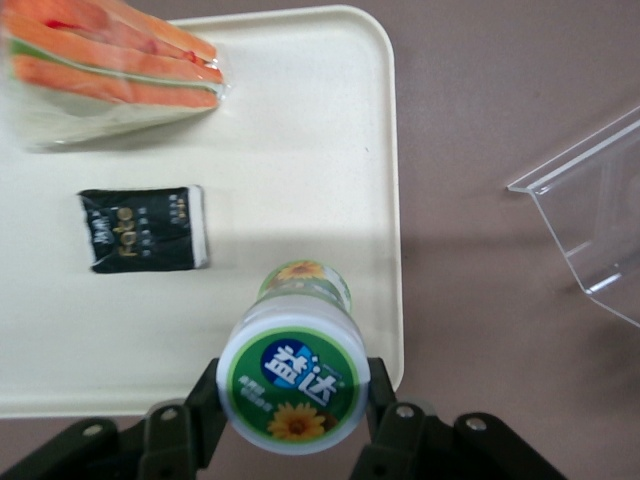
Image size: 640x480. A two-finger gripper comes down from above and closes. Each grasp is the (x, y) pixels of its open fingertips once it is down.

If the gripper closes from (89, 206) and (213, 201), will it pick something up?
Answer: Yes

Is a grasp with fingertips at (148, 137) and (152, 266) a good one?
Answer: No

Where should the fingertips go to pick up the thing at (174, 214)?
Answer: [[164, 175], [184, 276]]

